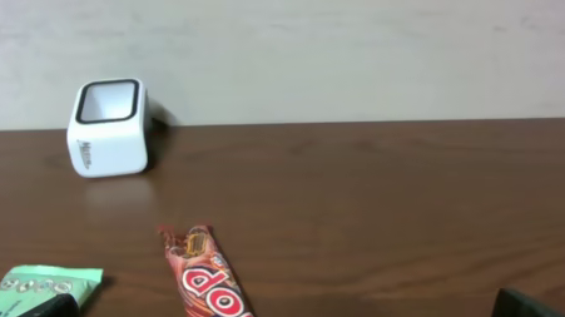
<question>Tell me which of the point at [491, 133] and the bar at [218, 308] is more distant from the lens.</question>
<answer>the point at [491, 133]</answer>
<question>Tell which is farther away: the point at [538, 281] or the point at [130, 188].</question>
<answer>the point at [130, 188]</answer>
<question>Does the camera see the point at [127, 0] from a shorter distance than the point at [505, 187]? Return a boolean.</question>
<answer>false</answer>
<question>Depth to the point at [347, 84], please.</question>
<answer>approximately 58.5 centimetres</answer>
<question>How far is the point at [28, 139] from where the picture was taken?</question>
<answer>approximately 60.0 centimetres</answer>
